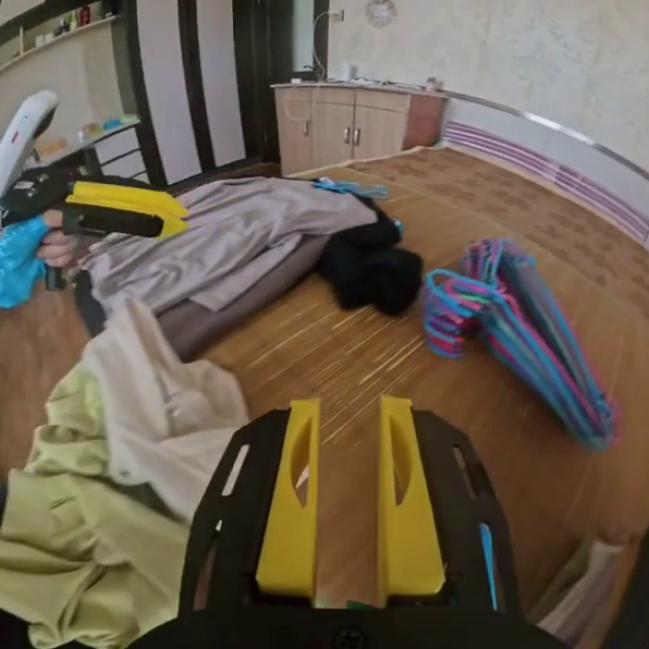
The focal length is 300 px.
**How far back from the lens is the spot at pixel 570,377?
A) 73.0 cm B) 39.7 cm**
B

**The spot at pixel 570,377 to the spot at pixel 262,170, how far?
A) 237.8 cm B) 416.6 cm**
B

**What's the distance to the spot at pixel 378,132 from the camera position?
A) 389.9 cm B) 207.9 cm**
B

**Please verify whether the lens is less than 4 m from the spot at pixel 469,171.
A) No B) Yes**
B

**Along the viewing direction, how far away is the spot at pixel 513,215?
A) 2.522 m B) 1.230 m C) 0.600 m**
B

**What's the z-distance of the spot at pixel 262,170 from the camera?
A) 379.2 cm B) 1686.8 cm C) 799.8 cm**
A

